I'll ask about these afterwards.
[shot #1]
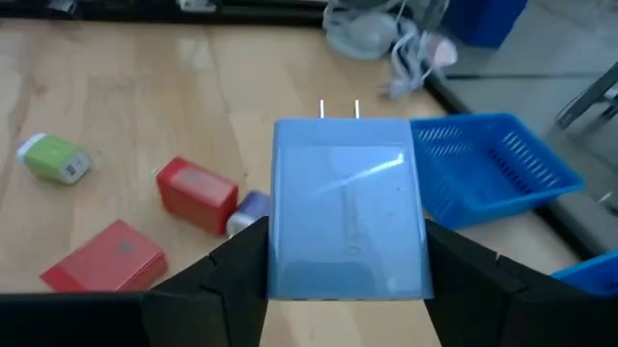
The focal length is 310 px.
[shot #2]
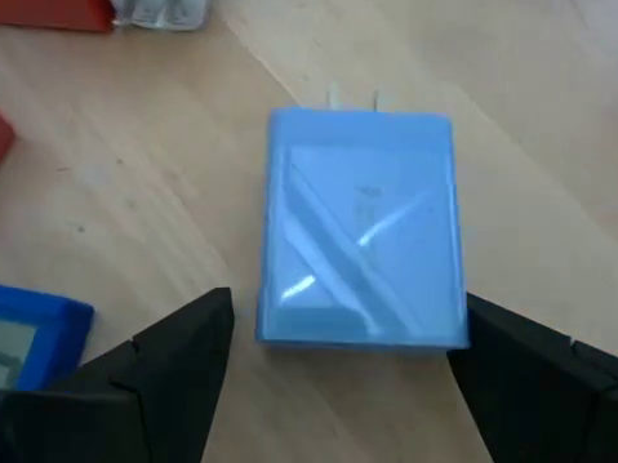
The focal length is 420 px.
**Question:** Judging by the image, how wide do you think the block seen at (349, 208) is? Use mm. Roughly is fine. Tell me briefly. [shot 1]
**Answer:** Side to side, the width of the block seen at (349, 208) is about 43 millimetres.

